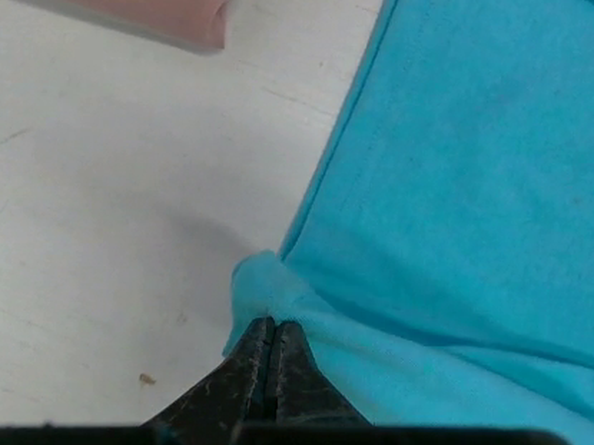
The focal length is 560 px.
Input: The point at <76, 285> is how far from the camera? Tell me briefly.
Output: The depth is 22 centimeters.
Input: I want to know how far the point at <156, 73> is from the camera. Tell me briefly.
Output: That's 22 centimeters.
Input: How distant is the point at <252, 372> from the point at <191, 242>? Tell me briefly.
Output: About 13 centimeters.
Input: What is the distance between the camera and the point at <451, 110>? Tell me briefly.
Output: Estimated at 22 centimeters.
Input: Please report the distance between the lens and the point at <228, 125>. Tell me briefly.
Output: The point at <228, 125> sits about 22 centimeters away.
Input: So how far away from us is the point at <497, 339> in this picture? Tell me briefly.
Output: Estimated at 22 centimeters.
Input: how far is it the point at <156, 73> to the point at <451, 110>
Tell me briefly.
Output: Looks like 11 centimeters.
